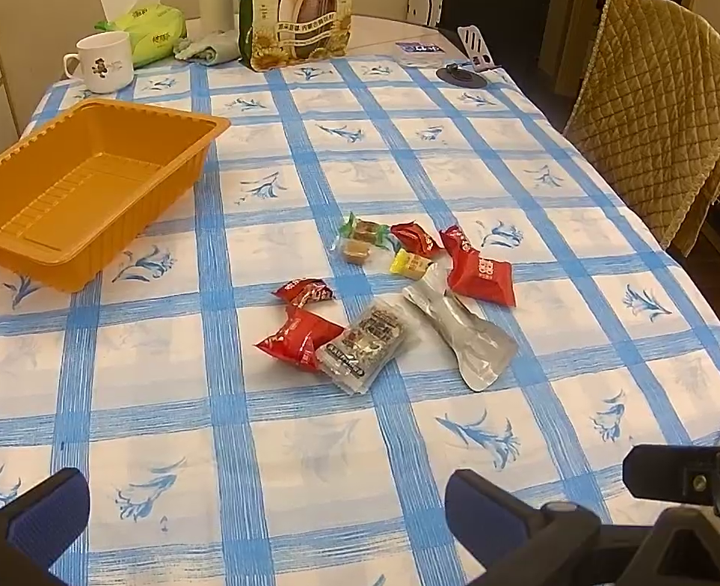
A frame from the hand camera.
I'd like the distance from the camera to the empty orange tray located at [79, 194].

0.556 metres.

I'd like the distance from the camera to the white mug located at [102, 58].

0.715 metres.

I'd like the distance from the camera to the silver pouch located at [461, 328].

0.437 metres.

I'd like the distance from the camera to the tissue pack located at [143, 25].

0.817 metres.

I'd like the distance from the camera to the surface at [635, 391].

0.436 metres.

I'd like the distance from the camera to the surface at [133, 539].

0.299 metres.

